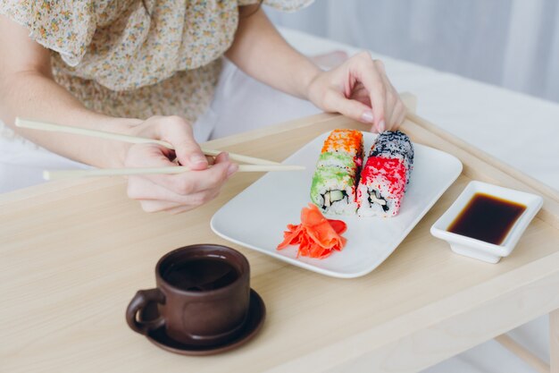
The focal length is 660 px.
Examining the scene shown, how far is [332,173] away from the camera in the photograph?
948 mm

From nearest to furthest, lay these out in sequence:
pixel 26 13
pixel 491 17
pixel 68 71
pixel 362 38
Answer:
pixel 26 13
pixel 68 71
pixel 491 17
pixel 362 38

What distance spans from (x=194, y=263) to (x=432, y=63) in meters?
2.22

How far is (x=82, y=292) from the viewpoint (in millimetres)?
799

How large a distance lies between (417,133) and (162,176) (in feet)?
1.81

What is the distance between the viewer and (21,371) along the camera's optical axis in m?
0.68

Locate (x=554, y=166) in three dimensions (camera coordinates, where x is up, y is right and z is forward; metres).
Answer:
(0.05, 0.65, 1.55)

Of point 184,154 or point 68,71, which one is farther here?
point 68,71

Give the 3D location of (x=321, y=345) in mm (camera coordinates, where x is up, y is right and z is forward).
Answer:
(-170, 44, 704)

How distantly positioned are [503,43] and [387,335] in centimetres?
201

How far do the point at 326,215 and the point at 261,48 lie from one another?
0.66 meters

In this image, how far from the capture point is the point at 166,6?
1.28m

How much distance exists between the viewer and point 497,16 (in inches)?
95.0

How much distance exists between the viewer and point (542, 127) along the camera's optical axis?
1705 millimetres

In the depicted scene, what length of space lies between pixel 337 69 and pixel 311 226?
0.49 metres

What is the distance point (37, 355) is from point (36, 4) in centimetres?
55

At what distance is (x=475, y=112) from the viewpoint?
1813mm

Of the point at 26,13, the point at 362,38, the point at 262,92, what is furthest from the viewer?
the point at 362,38

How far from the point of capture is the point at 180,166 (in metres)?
0.80

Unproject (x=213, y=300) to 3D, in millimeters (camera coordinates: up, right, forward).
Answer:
(-114, -66, 664)

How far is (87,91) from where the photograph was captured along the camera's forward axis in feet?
4.52

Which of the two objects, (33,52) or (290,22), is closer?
(33,52)
